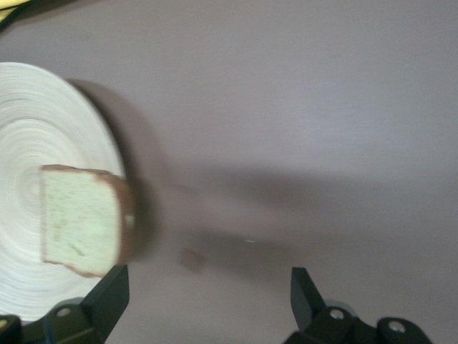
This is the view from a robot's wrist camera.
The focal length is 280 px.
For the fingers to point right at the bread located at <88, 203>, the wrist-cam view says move up.
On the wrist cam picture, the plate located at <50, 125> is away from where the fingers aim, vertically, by 3.8 inches up.
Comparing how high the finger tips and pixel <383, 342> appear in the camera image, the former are higher.
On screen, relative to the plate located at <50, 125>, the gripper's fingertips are lower.
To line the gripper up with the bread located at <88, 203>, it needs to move 5.2 inches to the left.
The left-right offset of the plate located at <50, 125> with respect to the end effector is 7.9 inches to the left.
